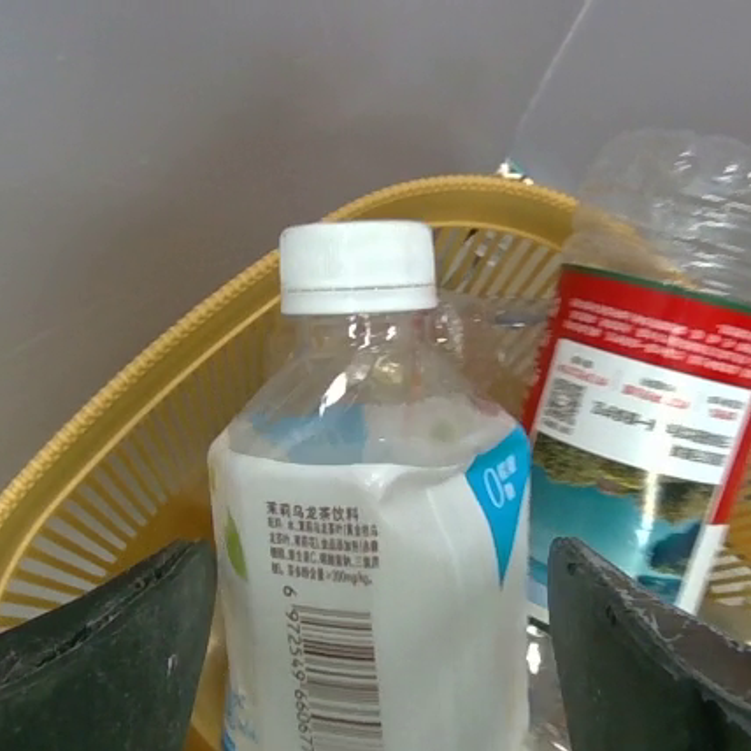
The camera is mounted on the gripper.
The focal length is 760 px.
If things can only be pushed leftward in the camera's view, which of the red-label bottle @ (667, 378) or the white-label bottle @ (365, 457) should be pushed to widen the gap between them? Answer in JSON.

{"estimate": "the white-label bottle"}

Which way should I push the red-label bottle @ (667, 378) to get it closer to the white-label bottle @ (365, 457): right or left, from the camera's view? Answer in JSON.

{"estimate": "left"}

